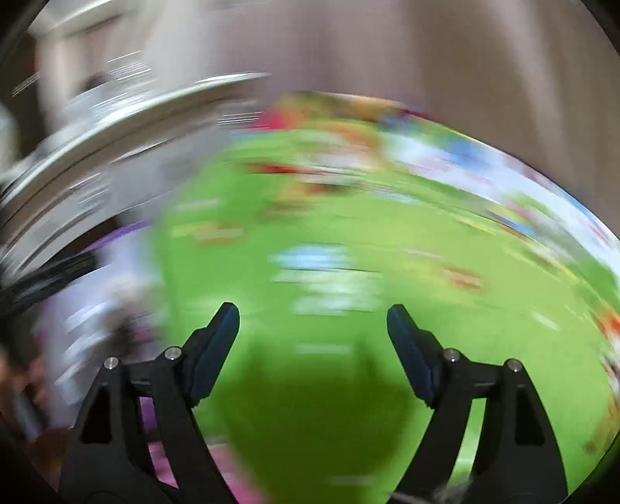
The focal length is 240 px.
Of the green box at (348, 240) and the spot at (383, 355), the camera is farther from the green box at (348, 240).
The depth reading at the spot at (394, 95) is 19.5 inches.
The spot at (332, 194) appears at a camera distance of 13.9 inches.
